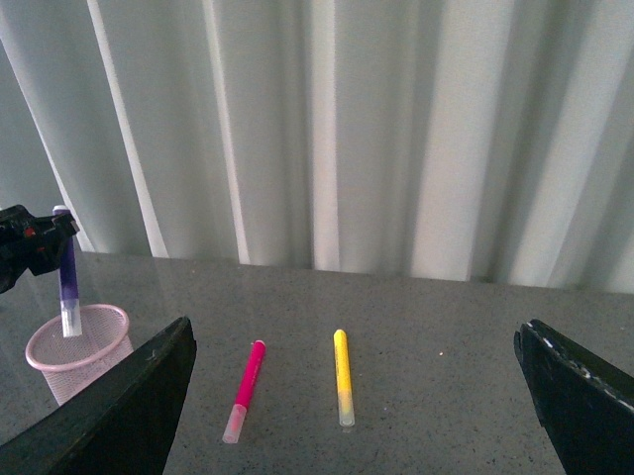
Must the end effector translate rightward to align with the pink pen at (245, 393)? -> No
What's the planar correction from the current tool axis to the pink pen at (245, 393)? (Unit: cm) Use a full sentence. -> The gripper should go 8.8 centimeters to the left and 28.9 centimeters down.
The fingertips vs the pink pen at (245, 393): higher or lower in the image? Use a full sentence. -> In the image, the fingertips appear higher than the pink pen at (245, 393).
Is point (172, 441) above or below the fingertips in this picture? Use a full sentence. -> In the picture, point (172, 441) is below the fingertips.
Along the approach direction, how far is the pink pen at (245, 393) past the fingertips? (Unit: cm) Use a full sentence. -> The forward offset of the pink pen at (245, 393) from the gripper's fingertips along the gripper's pointing direction is 21.3 centimeters.
